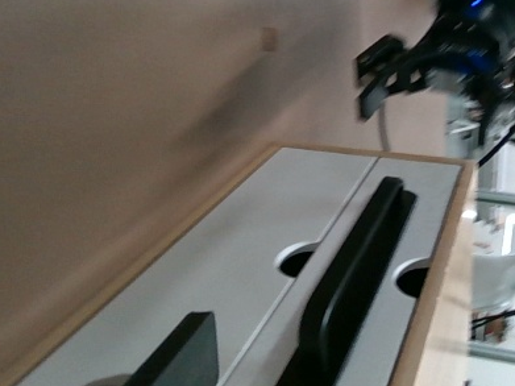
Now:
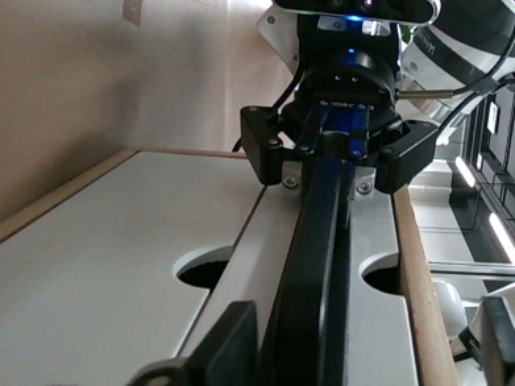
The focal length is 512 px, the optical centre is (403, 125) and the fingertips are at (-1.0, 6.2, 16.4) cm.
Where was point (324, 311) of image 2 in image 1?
[329, 316]
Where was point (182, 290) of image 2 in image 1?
[276, 279]
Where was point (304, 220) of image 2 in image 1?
[357, 227]
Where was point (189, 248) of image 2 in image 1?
[291, 242]
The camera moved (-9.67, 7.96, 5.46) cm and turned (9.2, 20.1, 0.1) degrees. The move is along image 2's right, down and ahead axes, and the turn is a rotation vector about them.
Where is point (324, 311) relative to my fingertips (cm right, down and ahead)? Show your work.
Match in image 1: (329, 316)
Lens distortion: small
With the camera's turn undone = (329, 316) rotated by (-9.2, -20.1, -0.1) degrees = (111, 451)
Parallax in x = 111 - 324 = -213 px
Pixels from centre = 111 - 403 = -292 px
Depth = (focal length · move right - pixels from centre · move ahead) / parallax = (512 · (-9.67) - (-292) · 5.46) / (-213) = (-4951.04 - (-1594.32)) / (-213) = -3356.72 / (-213) = 15.8 cm
Right of the camera = (x - centre x) · depth / focal length = (324 - 403) · 15.8 / 512 = -2.4 cm
Down from the camera = (y - centre y) · depth / focal length = (311 - 125) · 15.8 / 512 = 5.7 cm
From the fingertips = (right, down, depth) - fingertips = (-2.4, 5.7, 15.8) - (-1.0, 6.2, 16.4) = (-1.4, -0.5, -0.6) cm
Between the fingers? yes
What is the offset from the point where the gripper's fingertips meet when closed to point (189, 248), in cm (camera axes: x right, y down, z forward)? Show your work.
Match in image 1: (291, 242)
Lens distortion: small
With the camera's turn undone = (291, 242) rotated by (-9.2, -20.1, -0.1) degrees = (64, 361)
Parallax in x = 64 - 189 = -125 px
Pixels from centre = 64 - 403 = -339 px
Depth = (focal length · move right - pixels from centre · move ahead) / parallax = (512 · (-9.67) - (-339) · 5.46) / (-125) = (-4951.04 - (-1850.94)) / (-125) = -3100.1 / (-125) = 24.8 cm
Right of the camera = (x - centre x) · depth / focal length = (189 - 403) · 24.8 / 512 = -10.4 cm
Down from the camera = (y - centre y) · depth / focal length = (248 - 125) · 24.8 / 512 = 6.0 cm
From the fingertips = (right, down, depth) - fingertips = (-10.4, 6.0, 24.8) - (-1.0, 6.2, 16.4) = (-9.4, -0.2, 8.4) cm
Between the fingers? no
